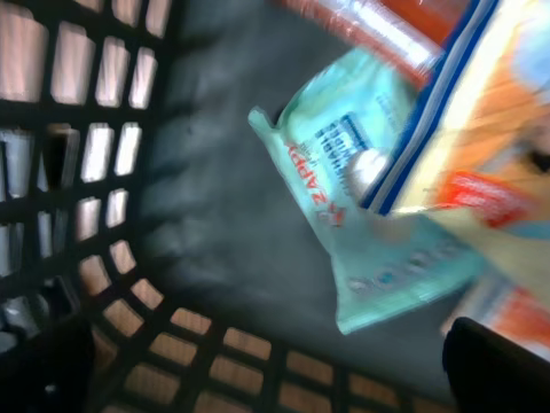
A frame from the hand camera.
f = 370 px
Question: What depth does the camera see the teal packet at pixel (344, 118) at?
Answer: 0.17 m, roughly.

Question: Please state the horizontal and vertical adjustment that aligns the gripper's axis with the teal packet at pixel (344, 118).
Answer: To line the gripper up with the teal packet at pixel (344, 118) in its own frame, it should move 0.04 m right and 0.03 m up.

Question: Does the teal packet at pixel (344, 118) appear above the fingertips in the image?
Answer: Yes.

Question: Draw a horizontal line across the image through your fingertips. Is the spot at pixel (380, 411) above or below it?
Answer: The spot at pixel (380, 411) appears below the fingertips in the image.

